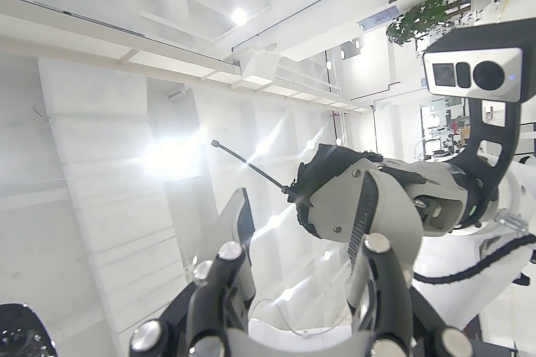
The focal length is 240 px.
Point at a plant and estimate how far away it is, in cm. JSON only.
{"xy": [426, 14], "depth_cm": 442.5}
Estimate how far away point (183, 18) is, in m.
4.57
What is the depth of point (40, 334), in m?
0.39
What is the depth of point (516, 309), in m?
3.62
